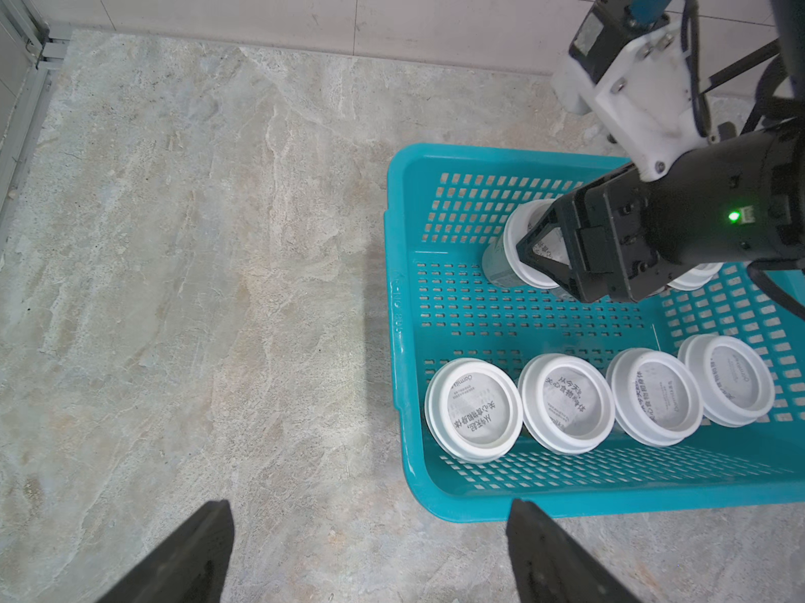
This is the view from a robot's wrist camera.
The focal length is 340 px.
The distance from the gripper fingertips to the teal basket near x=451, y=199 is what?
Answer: ~0.272 m
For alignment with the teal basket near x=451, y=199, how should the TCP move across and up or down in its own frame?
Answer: right 0.072 m, then up 0.038 m
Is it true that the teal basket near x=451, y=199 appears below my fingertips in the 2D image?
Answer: no
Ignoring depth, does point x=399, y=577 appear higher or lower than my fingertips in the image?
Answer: lower
